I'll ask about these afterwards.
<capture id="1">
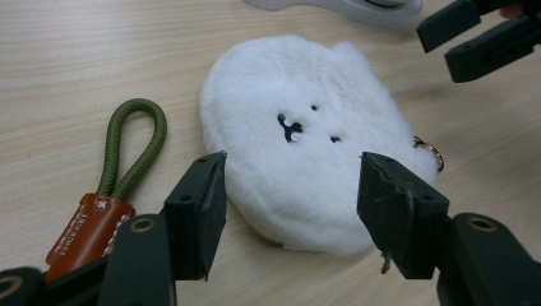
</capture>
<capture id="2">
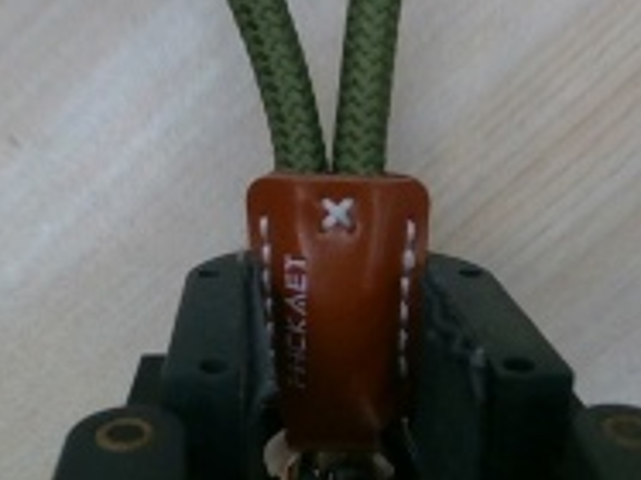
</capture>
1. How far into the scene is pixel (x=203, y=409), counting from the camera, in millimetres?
74
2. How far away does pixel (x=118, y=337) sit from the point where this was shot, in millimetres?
125
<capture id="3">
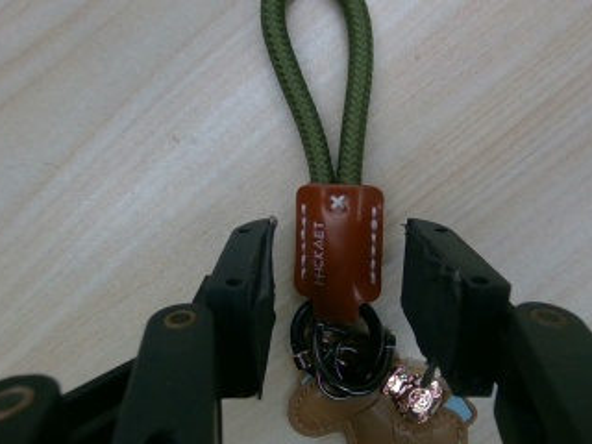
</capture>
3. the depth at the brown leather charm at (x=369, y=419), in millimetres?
122
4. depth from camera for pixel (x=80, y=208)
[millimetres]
127
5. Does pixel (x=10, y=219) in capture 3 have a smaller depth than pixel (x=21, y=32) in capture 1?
yes
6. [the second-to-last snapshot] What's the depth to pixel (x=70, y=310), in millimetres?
125
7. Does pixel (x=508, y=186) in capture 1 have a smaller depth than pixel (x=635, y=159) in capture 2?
no
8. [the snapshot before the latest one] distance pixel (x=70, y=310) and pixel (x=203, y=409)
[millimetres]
60
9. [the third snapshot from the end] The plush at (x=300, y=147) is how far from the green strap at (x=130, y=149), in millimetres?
94
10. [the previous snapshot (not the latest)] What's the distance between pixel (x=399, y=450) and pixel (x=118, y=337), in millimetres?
54
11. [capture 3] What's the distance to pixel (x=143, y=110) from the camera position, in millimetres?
123
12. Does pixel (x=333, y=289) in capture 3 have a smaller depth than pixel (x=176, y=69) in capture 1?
yes
